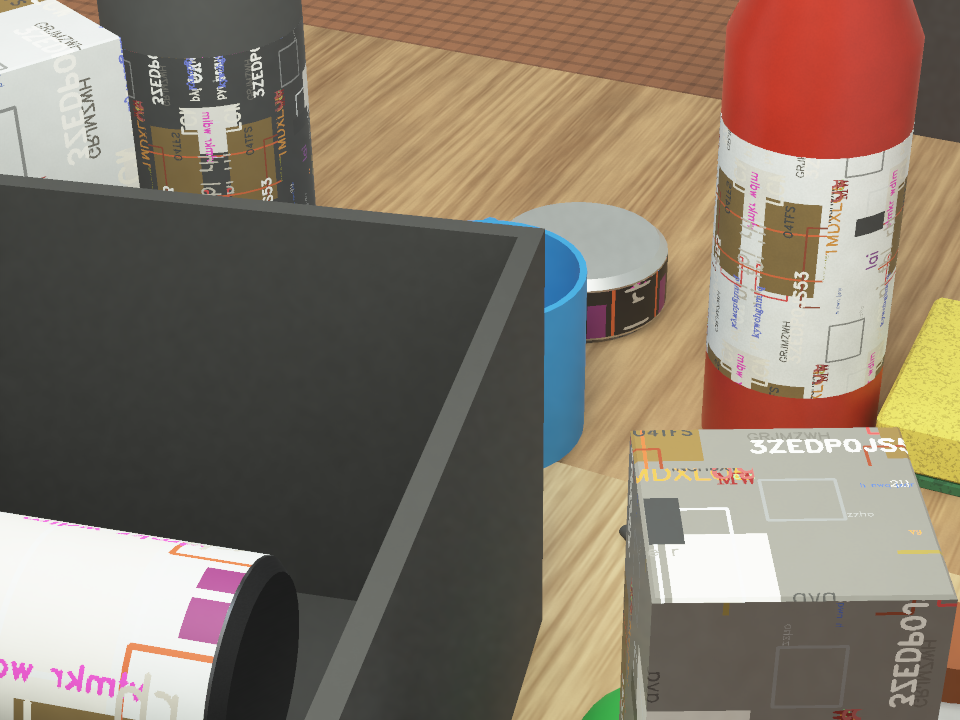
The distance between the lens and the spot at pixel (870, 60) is 68.1 centimetres.
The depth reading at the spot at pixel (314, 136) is 106.5 centimetres.
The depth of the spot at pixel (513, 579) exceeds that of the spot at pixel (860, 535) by 20.8 centimetres.
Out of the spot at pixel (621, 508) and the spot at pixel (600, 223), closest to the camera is the spot at pixel (621, 508).
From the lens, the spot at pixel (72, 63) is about 68.7 centimetres away.
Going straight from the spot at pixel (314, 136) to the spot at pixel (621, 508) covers 39.3 centimetres.
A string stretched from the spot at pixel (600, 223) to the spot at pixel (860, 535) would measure 49.4 centimetres.
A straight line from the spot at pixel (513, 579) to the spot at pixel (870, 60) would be 23.5 centimetres long.
